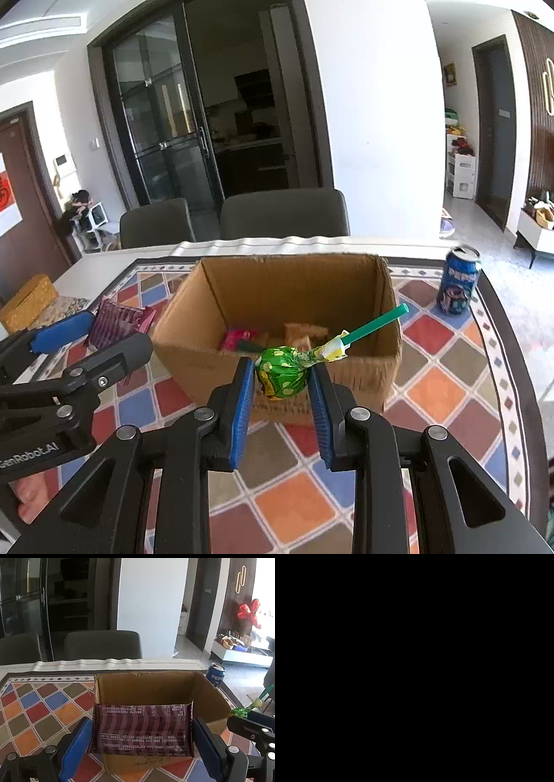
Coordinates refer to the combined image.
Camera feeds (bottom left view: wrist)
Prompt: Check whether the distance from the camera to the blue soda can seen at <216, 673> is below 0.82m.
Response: yes

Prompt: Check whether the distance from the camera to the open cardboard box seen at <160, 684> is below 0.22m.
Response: no

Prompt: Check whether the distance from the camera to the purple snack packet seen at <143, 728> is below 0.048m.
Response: no

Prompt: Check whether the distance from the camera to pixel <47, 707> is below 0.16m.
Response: no

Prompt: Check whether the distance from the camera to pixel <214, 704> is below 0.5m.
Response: yes

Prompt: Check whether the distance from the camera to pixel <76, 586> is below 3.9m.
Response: yes

